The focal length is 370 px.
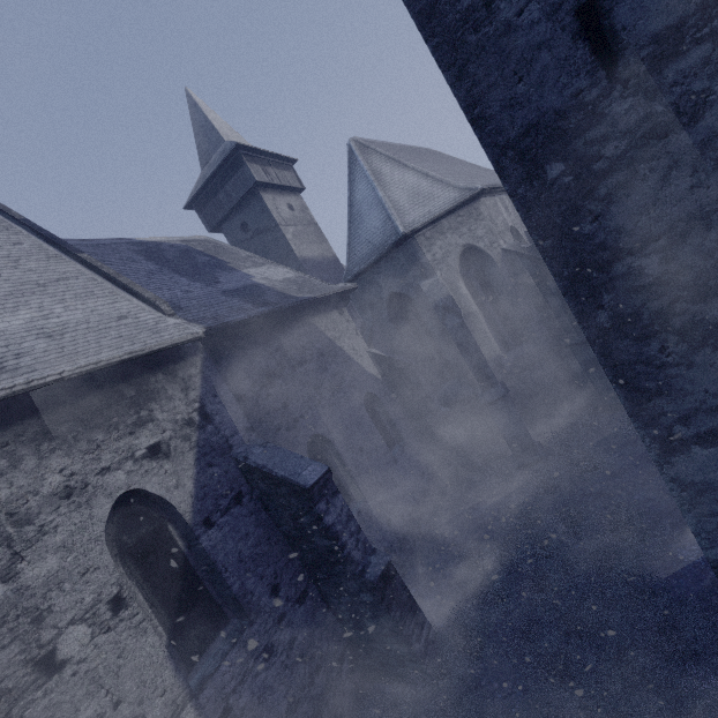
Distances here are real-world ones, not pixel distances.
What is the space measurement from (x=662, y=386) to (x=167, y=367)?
23.5 ft

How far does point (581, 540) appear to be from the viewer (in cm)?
720

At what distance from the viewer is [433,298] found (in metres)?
10.8

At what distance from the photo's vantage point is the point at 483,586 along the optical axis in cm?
711

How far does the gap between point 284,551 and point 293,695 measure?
200cm

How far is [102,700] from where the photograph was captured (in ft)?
13.5

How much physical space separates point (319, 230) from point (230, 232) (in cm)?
436

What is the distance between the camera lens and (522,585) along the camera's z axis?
22.9ft

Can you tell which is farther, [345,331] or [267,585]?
[345,331]

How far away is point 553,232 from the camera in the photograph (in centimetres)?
444

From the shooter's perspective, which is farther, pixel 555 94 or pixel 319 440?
pixel 319 440

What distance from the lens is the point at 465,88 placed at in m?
4.44

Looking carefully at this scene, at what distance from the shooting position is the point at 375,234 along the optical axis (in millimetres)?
12106

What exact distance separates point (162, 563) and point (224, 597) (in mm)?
1141

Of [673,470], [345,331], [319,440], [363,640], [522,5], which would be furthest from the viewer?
[345,331]

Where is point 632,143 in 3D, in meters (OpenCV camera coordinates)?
(2.87, -2.27, 3.89)

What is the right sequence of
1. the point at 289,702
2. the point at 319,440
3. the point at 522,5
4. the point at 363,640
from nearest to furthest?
1. the point at 522,5
2. the point at 289,702
3. the point at 363,640
4. the point at 319,440

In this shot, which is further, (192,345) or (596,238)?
(192,345)

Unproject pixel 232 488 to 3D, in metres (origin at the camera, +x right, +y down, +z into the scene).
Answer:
(-2.16, 2.22, 6.31)

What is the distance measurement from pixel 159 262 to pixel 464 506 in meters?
10.9

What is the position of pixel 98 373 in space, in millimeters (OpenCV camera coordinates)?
(-3872, 216, 5519)

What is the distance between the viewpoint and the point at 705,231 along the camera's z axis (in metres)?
3.81

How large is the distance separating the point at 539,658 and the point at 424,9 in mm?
8716
